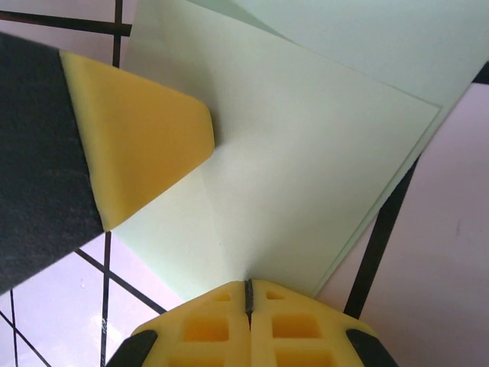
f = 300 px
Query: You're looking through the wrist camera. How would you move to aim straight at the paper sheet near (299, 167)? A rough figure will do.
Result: The in-plane displacement between the gripper axis and the paper sheet near (299, 167) amounts to 1 centimeter right and 4 centimeters up.
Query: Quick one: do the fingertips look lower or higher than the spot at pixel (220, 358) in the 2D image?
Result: The fingertips are higher in the 2D image.
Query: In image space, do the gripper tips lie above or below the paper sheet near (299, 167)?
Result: The gripper tips appear below the paper sheet near (299, 167) in the picture.
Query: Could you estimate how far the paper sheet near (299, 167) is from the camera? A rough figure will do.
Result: The picture puts the paper sheet near (299, 167) at a depth of 8 centimeters.
